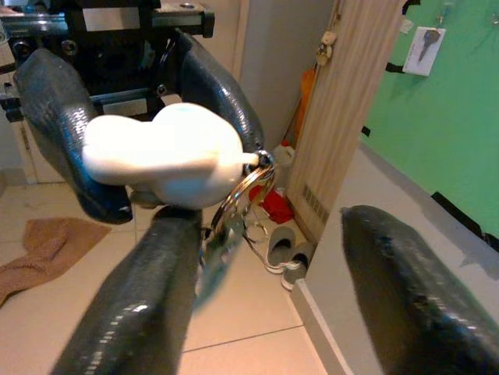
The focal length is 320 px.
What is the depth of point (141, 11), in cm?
11.8
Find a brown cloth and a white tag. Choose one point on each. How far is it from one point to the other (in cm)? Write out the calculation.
Brown cloth: pixel (56, 242), depth ≈ 114.4 cm
White tag: pixel (418, 64), depth ≈ 58.2 cm
Offset in the image plane ≈ 110.5 cm
Depth offset = 114.4 − 58.2 = 56.2 cm
Total distance = √(offset in the image plane² + depth offset²) = √(110.5² + 56.2²) = 124.0 cm
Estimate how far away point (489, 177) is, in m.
0.483
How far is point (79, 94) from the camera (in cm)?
8.7
